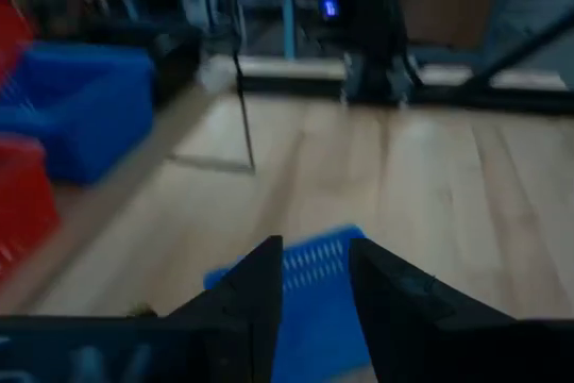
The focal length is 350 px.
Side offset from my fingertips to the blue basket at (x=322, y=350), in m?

0.018 meters to the right.

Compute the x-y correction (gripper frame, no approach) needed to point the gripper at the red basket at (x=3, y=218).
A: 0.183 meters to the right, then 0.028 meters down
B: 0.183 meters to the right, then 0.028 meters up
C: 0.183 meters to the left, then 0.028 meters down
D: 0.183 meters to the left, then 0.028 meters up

C

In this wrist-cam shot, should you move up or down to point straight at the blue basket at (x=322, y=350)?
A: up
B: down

B

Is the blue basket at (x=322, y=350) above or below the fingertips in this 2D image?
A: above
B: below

B

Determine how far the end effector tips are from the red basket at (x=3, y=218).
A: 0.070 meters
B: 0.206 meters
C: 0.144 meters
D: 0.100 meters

B

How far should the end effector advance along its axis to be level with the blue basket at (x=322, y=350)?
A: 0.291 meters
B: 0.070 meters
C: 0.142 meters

C

